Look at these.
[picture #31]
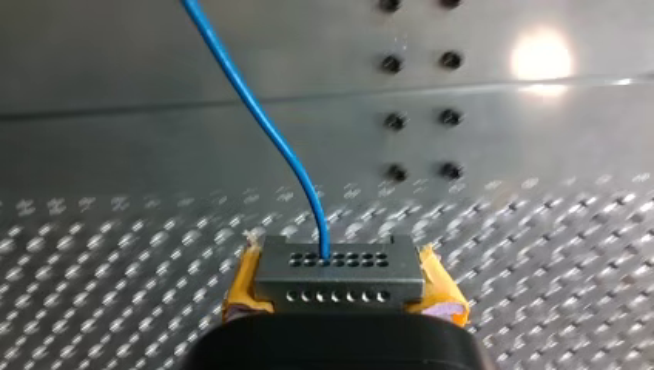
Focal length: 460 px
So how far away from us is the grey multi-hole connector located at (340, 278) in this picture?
11.0cm
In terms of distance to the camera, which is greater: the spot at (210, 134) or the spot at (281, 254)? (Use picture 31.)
the spot at (210, 134)
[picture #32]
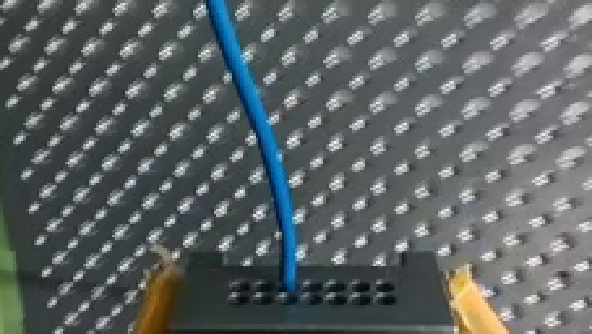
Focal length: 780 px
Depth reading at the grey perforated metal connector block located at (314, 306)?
11.5cm
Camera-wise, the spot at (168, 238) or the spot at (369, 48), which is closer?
the spot at (369, 48)
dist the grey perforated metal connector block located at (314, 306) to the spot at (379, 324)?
1.0cm
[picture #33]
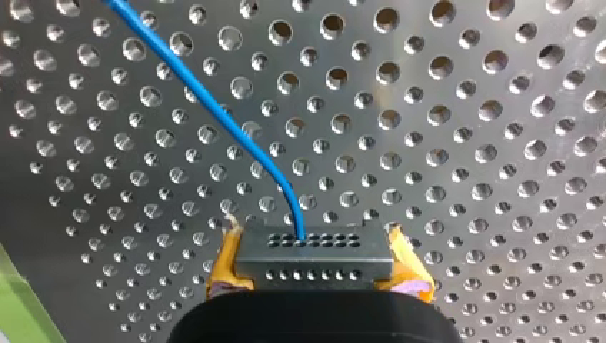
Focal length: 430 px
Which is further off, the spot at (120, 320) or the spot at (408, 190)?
the spot at (120, 320)
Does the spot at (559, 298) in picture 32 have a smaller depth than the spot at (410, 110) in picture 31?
no
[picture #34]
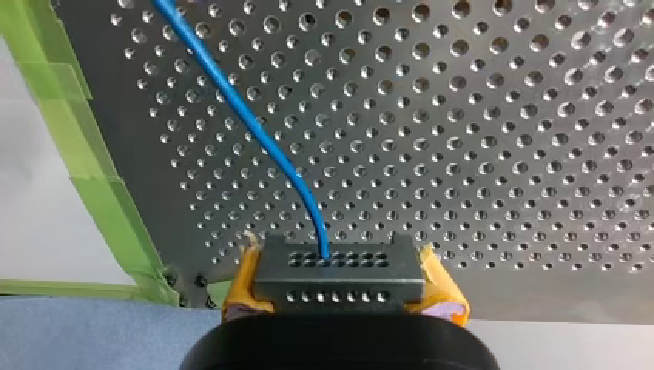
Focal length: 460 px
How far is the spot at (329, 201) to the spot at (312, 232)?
3.8cm
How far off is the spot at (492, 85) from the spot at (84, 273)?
39.4cm
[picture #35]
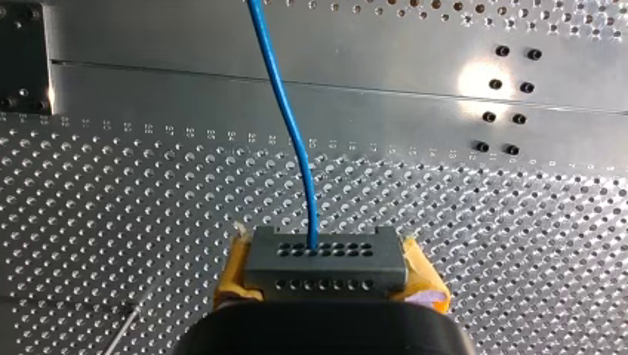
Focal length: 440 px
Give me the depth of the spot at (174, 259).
47.6cm
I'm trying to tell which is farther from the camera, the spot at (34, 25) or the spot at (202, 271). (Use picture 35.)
the spot at (202, 271)
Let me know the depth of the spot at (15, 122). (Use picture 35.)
43.1cm
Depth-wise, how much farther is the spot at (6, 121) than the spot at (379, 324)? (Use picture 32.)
29.7cm
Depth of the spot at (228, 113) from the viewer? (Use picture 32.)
37.1cm
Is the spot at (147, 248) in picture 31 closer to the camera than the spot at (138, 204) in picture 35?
yes
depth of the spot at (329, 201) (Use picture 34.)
33.2cm
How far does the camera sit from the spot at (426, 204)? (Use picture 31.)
26.9cm
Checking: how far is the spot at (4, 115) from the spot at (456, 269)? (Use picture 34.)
34.8cm
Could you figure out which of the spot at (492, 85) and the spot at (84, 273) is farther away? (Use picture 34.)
the spot at (84, 273)
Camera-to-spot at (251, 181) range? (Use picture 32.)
38.1cm
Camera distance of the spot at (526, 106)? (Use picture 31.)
24.9cm
